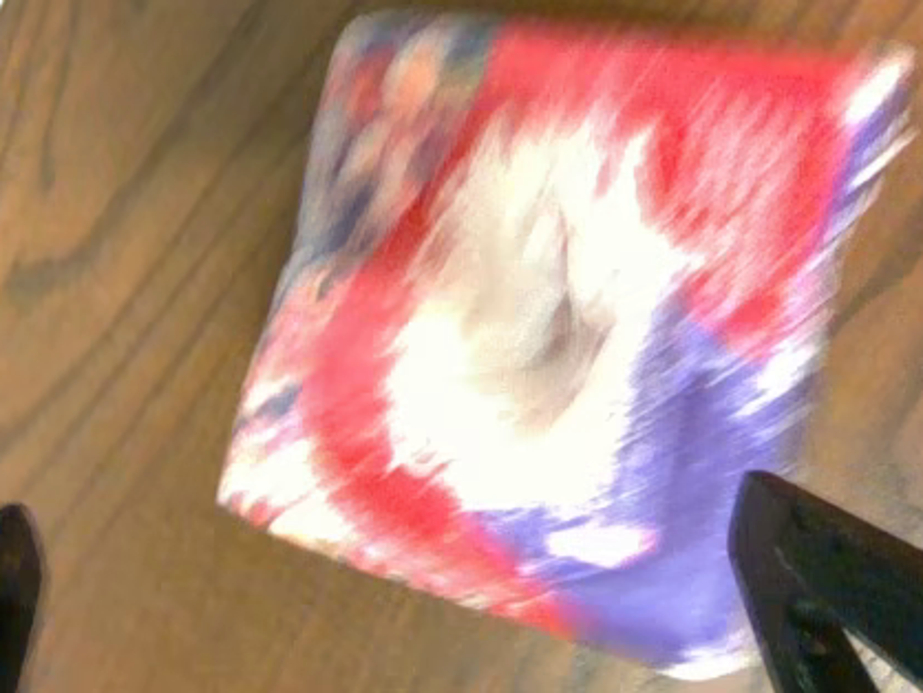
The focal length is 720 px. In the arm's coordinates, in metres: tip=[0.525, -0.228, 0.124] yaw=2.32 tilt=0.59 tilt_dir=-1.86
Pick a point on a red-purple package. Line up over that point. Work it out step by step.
Red-purple package: pixel (533, 376)
Going straight down, the gripper lands at: (466, 472)
Error right in the picture ≈ 0.016 m
Error up in the picture ≈ 0.021 m
Picture right, in the arm's axes = (cos(yaw), sin(yaw)) = (cos(2.32), sin(2.32)) = (-0.681, 0.732)
Picture up, in the arm's axes = (-sin(yaw), cos(yaw)) = (-0.732, -0.681)
Move = error right × picture right + error up × picture up = 0.016 × (-0.681, 0.732) + 0.021 × (-0.732, -0.681) = (-0.026, -0.003) m
New position = tip + move = (0.525, -0.228) + (-0.026, -0.003) = (0.499, -0.231) m
Distance to move = √((-0.026)² + (-0.003)²) = 0.026 m
Lined up before moving (within 0.02 m)? 0.026 ≥ 0.02, so no
